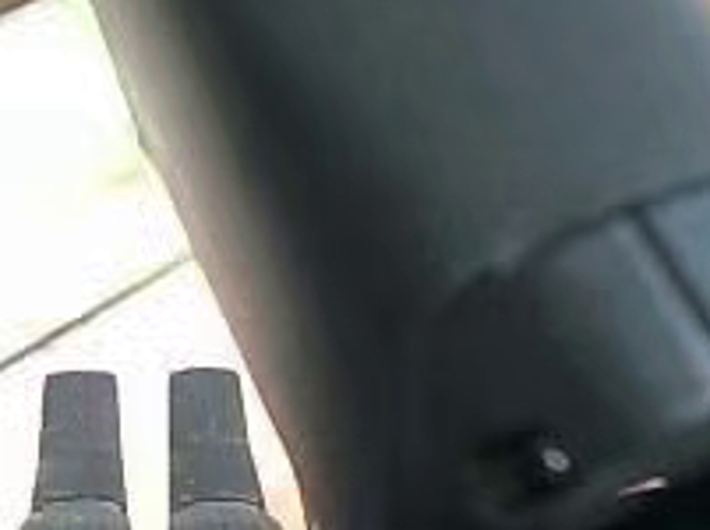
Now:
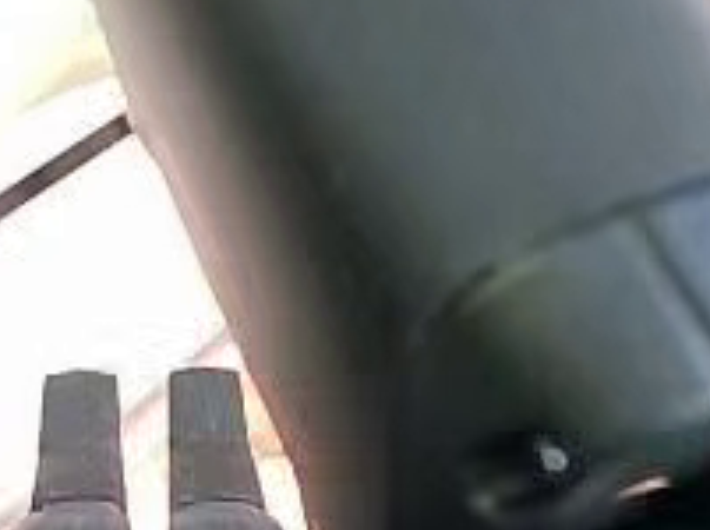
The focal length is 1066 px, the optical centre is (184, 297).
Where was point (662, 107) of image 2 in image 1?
on the gripper
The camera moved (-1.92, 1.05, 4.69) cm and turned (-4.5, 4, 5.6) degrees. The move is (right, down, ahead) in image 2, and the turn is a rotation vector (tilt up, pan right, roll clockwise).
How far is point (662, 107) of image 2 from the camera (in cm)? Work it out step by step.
In image 1: it moves with the camera, so can't triangulate
Depth by eye ~ 5.8 cm
